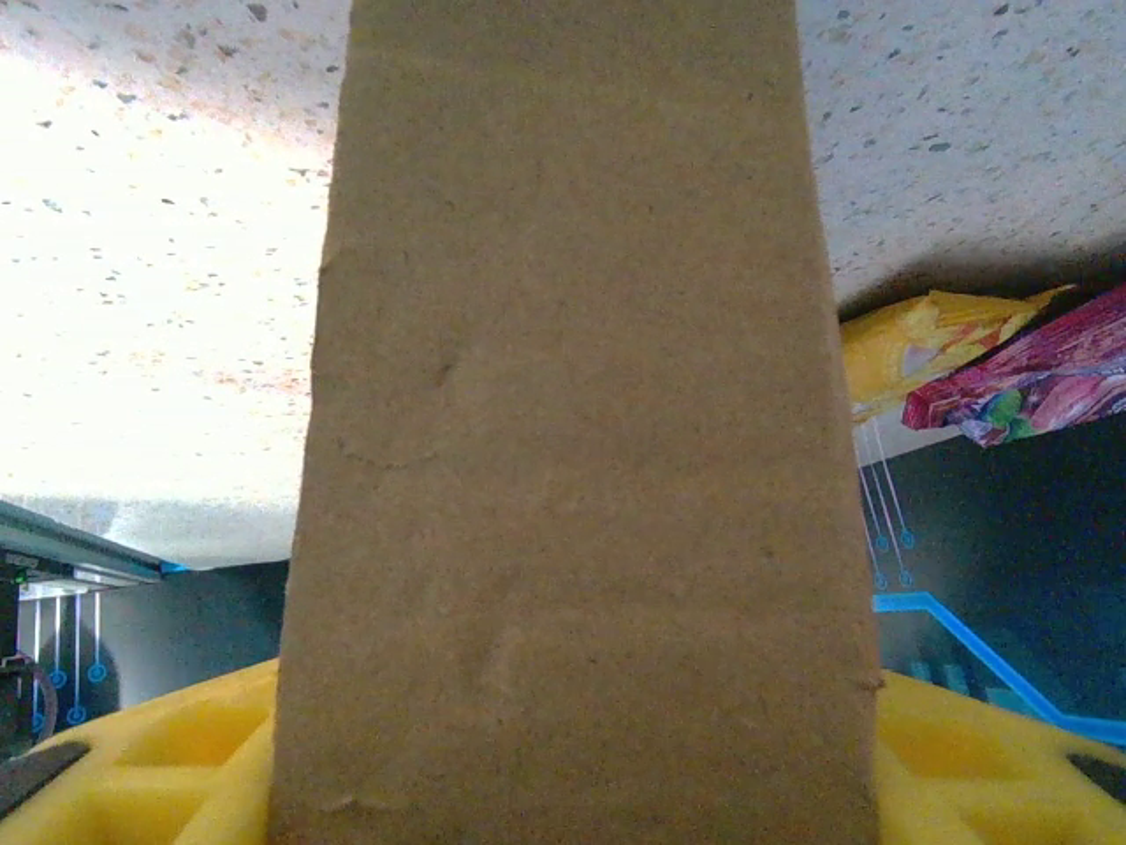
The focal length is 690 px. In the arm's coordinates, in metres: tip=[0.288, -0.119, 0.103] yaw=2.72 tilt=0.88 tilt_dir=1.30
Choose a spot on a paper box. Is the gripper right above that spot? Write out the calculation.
Paper box: at (572, 440)
Spot straight below the gripper: (470, 78)
Offset right in the image ≈ 0.004 m
Offset up in the image ≈ 0.039 m, ignoring height (the point only appears below the landing spot because of the viewpoint)
Image right, in the arm's axes = (cos(yaw), sin(yaw)) = (cos(2.72), sin(2.72)) = (-0.912, 0.409)
Image up, in the arm's axes = (-sin(yaw), cos(yaw)) = (-0.409, -0.912)
Move = offset right · image right + offset up · image up = 0.004 · (-0.912, 0.409) + 0.039 · (-0.409, -0.912) = (-0.020, -0.034) m
Goal = tip + move = (0.288, -0.119) + (-0.020, -0.034) = (0.268, -0.153) m
Distance to move = √((-0.020)² + (-0.034)²) = 0.039 m
Lined up (within 0.02 m)? 0.039 ≥ 0.02, so no
